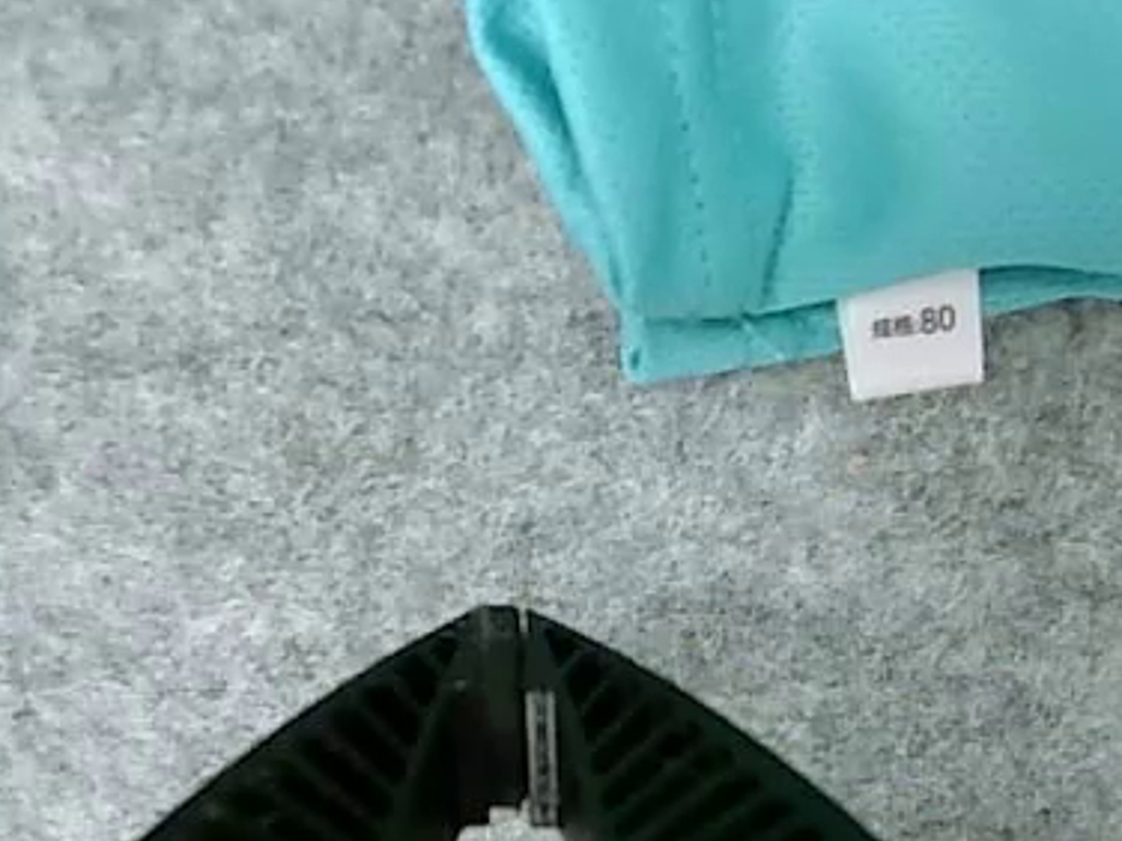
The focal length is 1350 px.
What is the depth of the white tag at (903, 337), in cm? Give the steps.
True size ~ 1.6 cm
Edges: (841, 348), (982, 324)
Apparent size = sqrt((982 - 841)**2 + (348 - 324)**2) = 143 px
Distance from the camera = focal length * true size / apparent size = 1350 * 1.6 / 143 = 15.1 cm
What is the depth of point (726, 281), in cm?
13.1
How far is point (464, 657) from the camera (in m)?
0.125
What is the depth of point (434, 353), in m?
0.157
